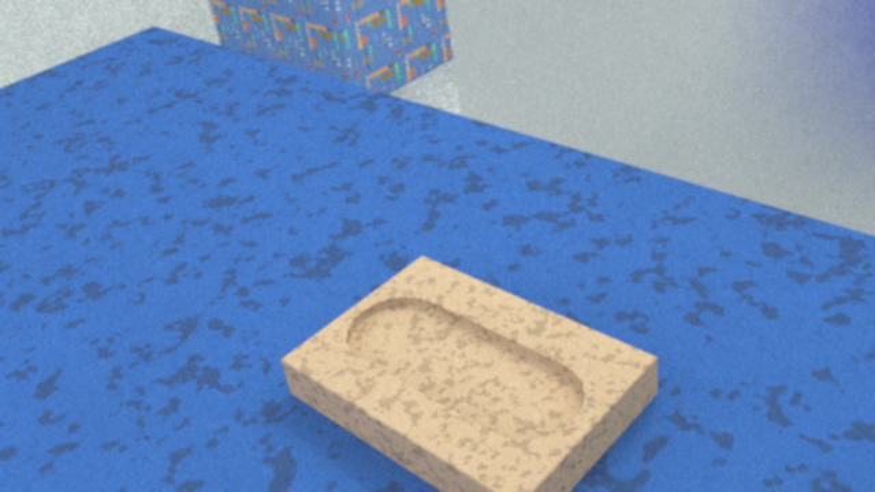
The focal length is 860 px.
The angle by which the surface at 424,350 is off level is 0°.
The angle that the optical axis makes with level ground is 34°.
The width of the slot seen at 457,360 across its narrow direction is 0.04 m.
